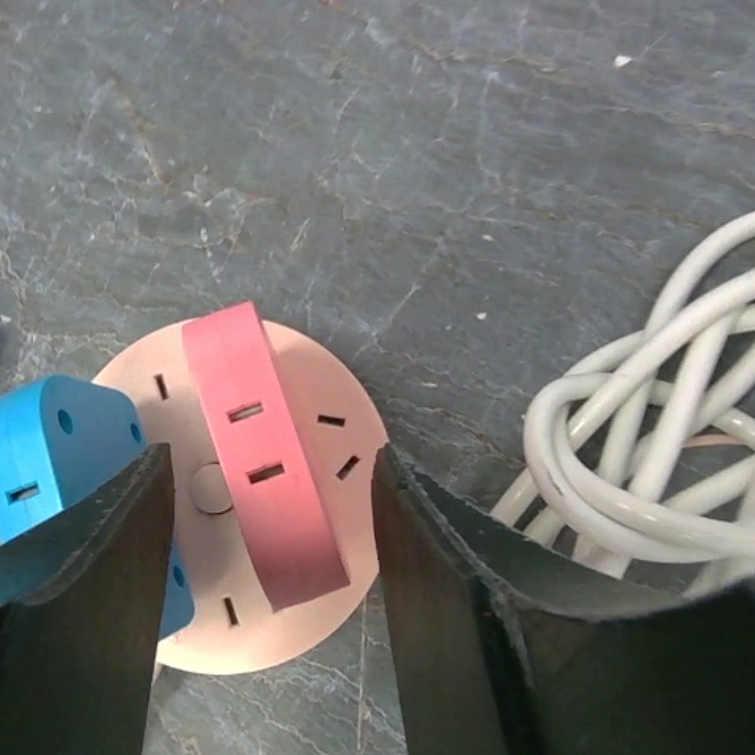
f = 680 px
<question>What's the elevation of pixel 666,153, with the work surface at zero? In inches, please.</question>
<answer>around 0.0 inches</answer>
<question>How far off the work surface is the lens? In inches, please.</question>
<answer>around 8.5 inches</answer>
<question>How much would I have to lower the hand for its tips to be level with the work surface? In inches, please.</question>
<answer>around 2.7 inches</answer>
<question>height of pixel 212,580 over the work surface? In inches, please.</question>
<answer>around 1.2 inches</answer>
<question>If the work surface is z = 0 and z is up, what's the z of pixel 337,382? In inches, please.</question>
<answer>around 1.2 inches</answer>
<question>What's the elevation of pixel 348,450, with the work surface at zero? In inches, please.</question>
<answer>around 1.2 inches</answer>
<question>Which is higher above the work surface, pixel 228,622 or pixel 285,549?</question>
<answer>pixel 285,549</answer>
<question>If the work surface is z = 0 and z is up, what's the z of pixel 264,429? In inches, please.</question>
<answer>around 3.4 inches</answer>
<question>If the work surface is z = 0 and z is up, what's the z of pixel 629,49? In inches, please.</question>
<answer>around 0.0 inches</answer>
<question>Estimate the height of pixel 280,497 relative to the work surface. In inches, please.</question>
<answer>around 3.4 inches</answer>
